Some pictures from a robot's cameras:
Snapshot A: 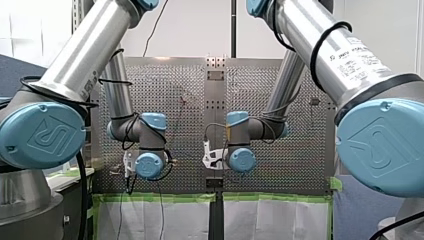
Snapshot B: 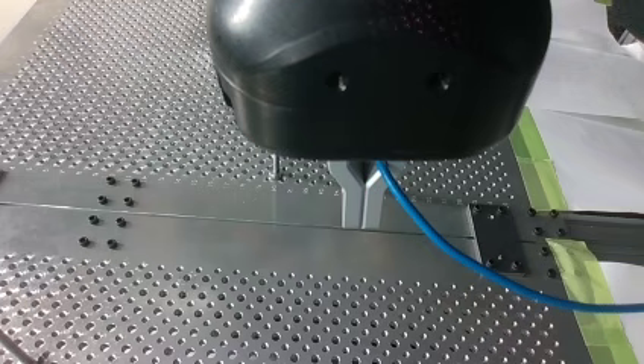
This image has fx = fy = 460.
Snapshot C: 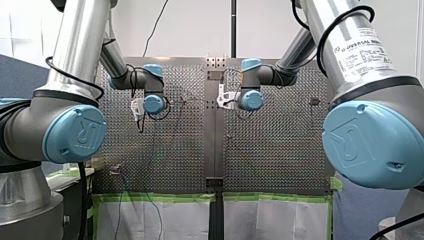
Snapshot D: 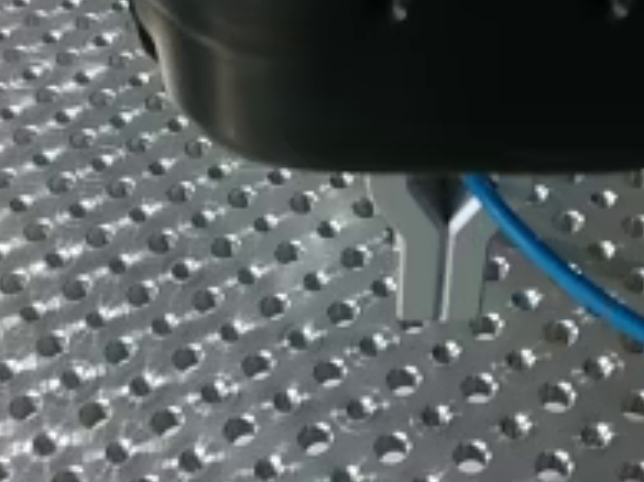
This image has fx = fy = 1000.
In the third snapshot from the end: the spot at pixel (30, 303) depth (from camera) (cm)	45.9
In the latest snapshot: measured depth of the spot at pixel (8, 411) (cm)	27.6
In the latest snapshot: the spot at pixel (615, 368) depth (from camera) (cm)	26.0
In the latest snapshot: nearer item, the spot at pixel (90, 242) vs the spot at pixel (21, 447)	spot at pixel (21, 447)
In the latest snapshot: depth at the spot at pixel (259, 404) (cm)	26.6
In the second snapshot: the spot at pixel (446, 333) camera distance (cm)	47.9
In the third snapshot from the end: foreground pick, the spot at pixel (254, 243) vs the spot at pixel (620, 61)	spot at pixel (254, 243)
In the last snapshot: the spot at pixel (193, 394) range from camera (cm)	27.1
